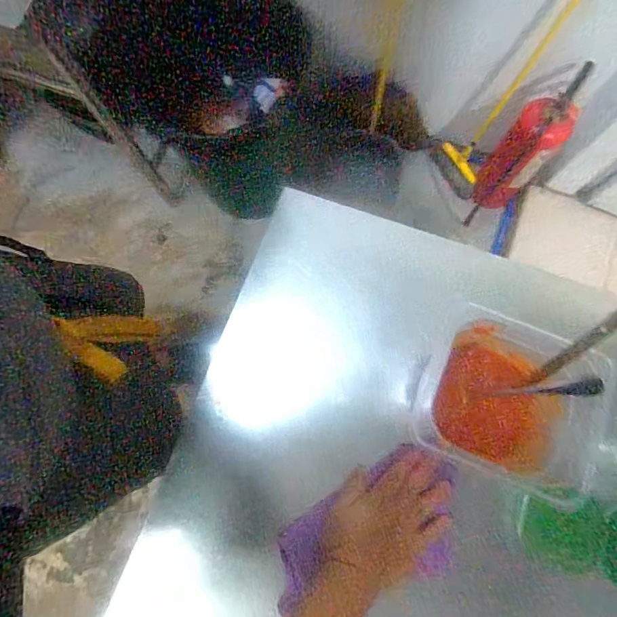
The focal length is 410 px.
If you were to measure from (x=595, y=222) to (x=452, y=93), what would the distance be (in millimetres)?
562

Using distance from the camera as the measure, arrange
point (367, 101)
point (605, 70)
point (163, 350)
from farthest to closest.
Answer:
point (367, 101) → point (605, 70) → point (163, 350)

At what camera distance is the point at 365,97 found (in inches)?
47.97

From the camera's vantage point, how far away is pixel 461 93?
1.136 meters

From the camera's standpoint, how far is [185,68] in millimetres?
1061

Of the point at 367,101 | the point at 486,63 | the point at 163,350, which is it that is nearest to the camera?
the point at 163,350

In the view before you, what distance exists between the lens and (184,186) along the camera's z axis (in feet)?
4.227

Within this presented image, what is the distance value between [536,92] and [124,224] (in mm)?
1196

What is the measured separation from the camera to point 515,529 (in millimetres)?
495

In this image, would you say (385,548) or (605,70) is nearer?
(385,548)

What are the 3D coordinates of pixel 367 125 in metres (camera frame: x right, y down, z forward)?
(0.180, -0.562, 1.274)

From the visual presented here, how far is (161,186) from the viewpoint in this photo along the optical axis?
1287 mm

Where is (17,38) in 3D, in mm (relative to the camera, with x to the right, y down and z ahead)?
(-542, -502, 771)

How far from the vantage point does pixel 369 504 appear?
0.499 metres

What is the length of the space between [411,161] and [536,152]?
1.238 ft

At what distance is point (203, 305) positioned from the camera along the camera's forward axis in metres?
1.251

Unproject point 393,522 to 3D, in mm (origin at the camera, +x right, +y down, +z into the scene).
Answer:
(100, 252, 489)

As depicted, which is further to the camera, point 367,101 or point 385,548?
point 367,101

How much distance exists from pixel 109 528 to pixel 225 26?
52.47 inches

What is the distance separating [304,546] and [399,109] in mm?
1173

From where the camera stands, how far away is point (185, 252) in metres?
1.287

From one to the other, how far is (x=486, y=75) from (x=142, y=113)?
35.69 inches

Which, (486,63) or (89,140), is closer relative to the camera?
(486,63)
